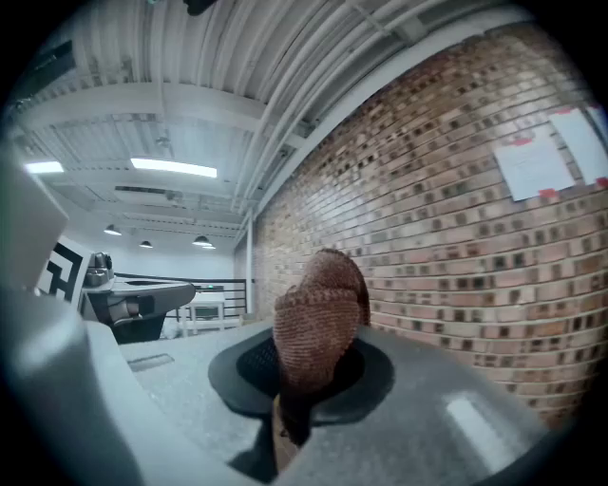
Find the depth of the point at column 197, row 152. [cm] Leave out the unit.
=> 175.7
How much further away from here is the point at column 387, row 247 than the point at column 412, row 293? [cm] Leave out the unit.
=> 12.7
Work out how far the point at column 381, row 217 is from the camera's viewpoint. [cm] Leave out the unit.
=> 68.2
Depth reading at the point at column 439, row 263? [cm] Leave out the unit.
=> 44.0
